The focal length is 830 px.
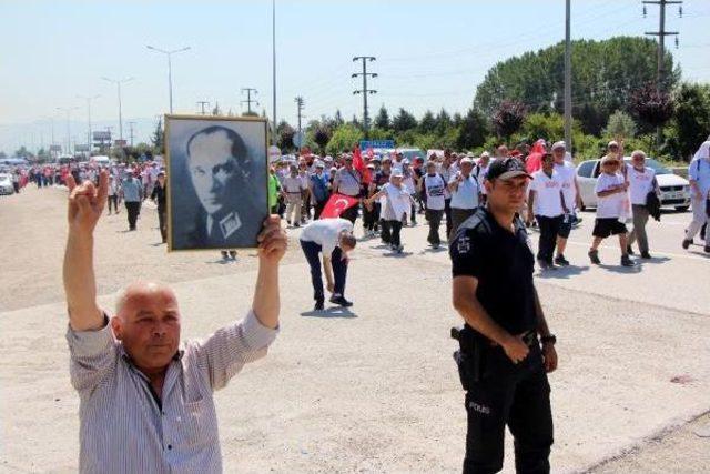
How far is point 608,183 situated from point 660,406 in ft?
23.2

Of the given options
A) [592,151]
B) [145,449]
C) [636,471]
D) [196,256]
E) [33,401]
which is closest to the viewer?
[145,449]

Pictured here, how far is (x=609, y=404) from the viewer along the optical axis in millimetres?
6289

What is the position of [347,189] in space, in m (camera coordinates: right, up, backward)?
(-0.16, 1.03, -18.05)

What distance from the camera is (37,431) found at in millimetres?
5953

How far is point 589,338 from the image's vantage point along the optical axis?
8461mm

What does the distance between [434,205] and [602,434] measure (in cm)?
1090

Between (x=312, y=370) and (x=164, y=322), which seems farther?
(x=312, y=370)

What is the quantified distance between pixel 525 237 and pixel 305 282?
8.66 meters

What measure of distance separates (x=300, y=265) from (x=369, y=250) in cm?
243

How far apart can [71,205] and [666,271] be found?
36.7ft

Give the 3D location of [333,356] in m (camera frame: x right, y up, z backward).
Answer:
(-0.21, -1.14, -7.95)

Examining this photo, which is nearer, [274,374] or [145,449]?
[145,449]

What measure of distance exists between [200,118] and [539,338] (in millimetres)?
2393

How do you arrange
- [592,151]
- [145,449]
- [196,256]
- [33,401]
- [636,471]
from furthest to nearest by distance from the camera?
[592,151] > [196,256] > [33,401] > [636,471] > [145,449]

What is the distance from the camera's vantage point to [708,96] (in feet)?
115

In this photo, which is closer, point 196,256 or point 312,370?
point 312,370

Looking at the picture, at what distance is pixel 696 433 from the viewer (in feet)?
18.6

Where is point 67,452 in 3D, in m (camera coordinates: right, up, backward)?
(-1.91, -1.43, -5.54)

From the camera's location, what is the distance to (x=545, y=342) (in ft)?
14.7

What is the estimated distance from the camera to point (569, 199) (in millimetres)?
13031

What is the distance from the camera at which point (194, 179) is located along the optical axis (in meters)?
3.10

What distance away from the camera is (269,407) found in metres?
6.38
